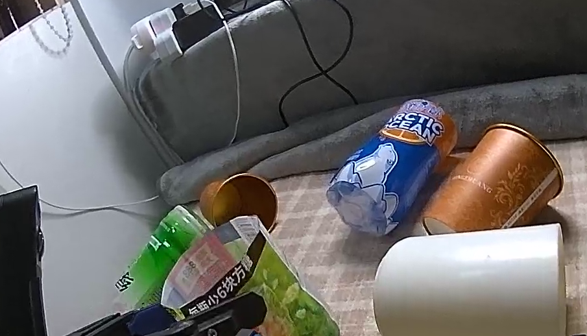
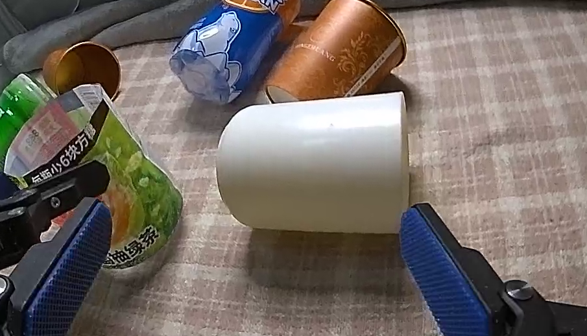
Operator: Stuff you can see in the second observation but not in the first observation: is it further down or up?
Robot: down
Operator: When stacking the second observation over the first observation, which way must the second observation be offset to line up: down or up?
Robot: down
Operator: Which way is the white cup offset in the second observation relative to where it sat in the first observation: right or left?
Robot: left
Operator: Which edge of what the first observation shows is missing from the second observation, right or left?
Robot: left
